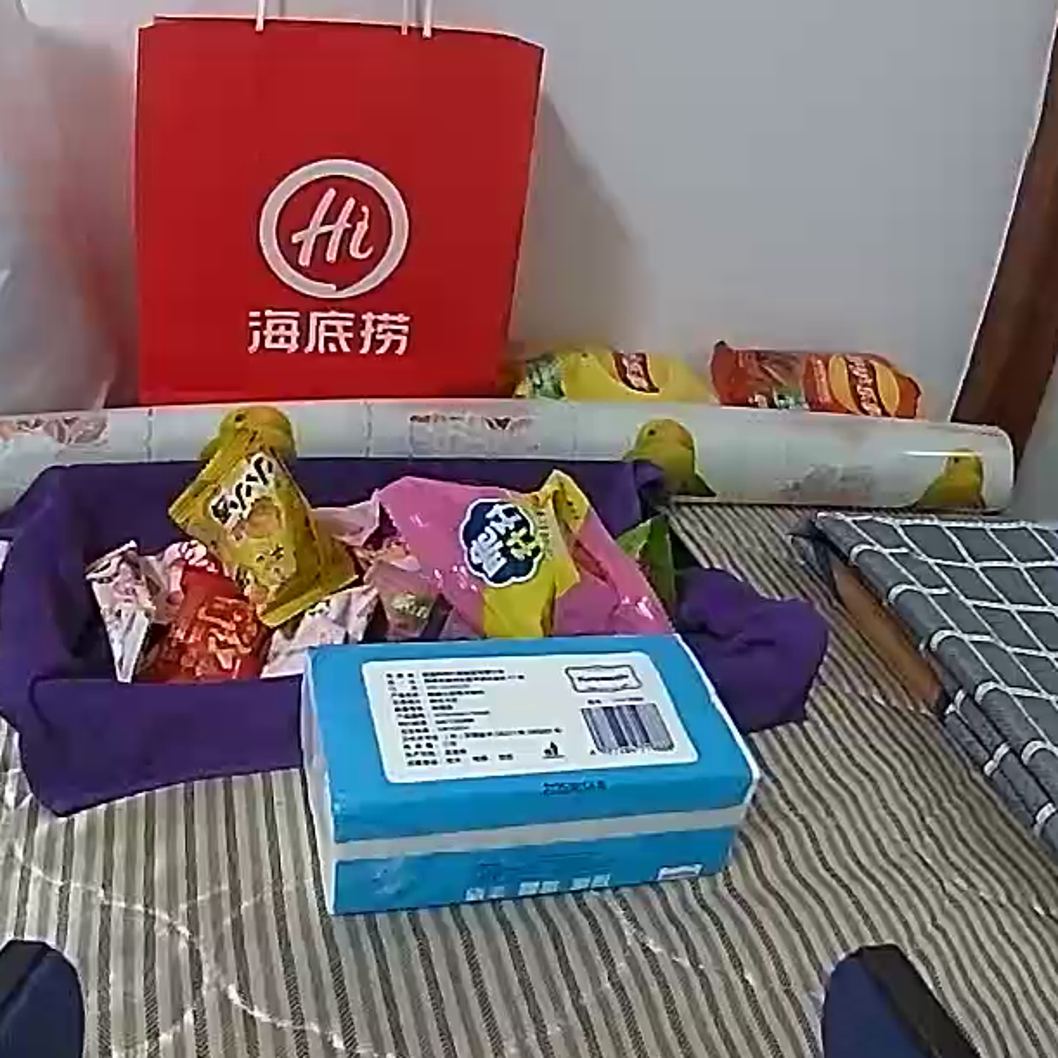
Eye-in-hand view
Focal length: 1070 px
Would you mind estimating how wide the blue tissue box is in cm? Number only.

9.7

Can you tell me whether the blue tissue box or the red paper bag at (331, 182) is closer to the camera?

blue tissue box

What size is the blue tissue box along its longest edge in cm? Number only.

16.1

